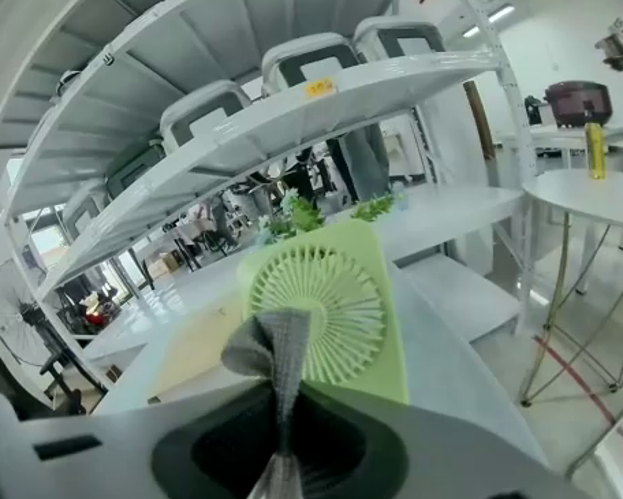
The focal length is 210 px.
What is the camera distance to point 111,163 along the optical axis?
55.5cm

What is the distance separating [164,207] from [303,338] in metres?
1.023

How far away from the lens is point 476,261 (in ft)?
3.576

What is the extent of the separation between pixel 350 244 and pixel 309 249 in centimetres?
3.2

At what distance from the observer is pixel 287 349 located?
0.290ft

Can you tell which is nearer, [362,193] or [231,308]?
[231,308]

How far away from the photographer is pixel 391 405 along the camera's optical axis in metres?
0.066

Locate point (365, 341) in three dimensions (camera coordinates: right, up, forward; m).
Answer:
(0.040, -0.064, 0.137)

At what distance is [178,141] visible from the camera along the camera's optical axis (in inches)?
21.49

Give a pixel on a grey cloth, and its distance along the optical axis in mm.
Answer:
(279, 345), 90 mm

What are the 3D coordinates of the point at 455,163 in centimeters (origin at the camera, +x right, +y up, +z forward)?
(73.9, 45.2, 94.6)

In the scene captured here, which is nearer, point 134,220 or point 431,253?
point 134,220

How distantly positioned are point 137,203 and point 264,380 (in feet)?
1.852

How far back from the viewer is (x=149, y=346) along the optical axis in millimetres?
396

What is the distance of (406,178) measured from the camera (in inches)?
125.20

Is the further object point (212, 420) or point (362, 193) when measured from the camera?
point (362, 193)

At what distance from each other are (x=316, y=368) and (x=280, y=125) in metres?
0.592

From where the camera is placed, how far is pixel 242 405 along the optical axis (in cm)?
6.3
